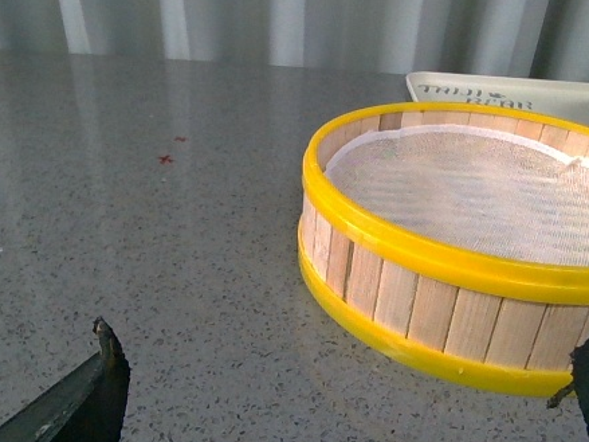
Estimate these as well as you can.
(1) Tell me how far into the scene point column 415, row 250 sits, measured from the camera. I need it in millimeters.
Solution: 224 mm
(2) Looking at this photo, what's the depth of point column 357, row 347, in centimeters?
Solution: 26.0 cm
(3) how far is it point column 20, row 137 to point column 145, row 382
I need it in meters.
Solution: 0.344 m
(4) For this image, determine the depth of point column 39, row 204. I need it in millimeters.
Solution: 376 mm
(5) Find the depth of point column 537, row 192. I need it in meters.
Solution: 0.361 m
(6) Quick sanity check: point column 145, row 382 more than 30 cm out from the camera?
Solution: No
